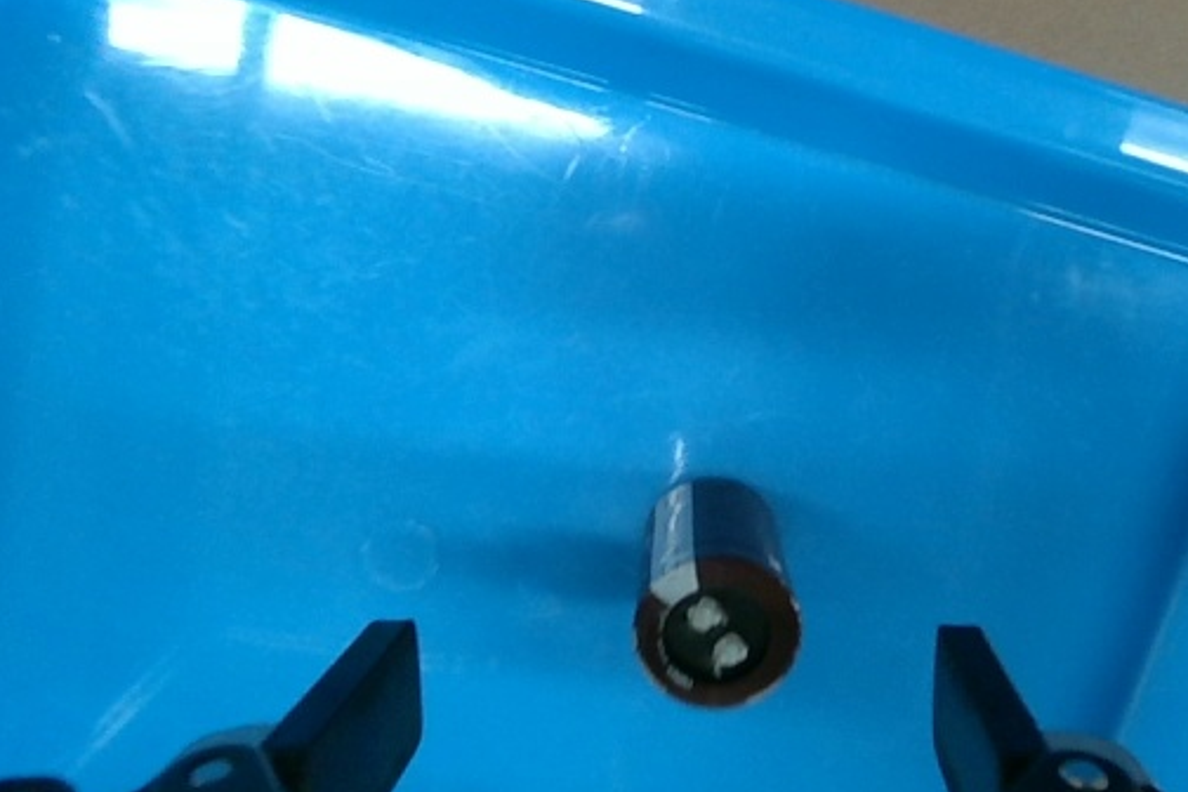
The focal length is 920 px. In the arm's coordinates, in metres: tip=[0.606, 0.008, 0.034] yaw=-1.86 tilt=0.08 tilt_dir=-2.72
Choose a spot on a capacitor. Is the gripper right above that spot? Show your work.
Capacitor: pixel (722, 588)
Spot straight below the gripper: (676, 680)
Error right in the picture ≈ 0.008 m
Error up in the picture ≈ 0.017 m
Picture right, in the arm's axes = (cos(yaw), sin(yaw)) = (cos(-1.86), sin(-1.86)) = (-0.285, -0.958)
Picture up, in the arm's axes = (-sin(yaw), cos(yaw)) = (0.958, -0.285)
Move = error right × picture right + error up × picture up = 0.008 × (-0.285, -0.958) + 0.017 × (0.958, -0.285) = (0.014, -0.013) m
Target = tip + move = (0.606, 0.008) + (0.014, -0.013) = (0.620, -0.005) m
Distance to move = √(0.014² + (-0.013)²) = 0.019 m
Lined up (within 0.02 m)? 0.019 < 0.02, so yes
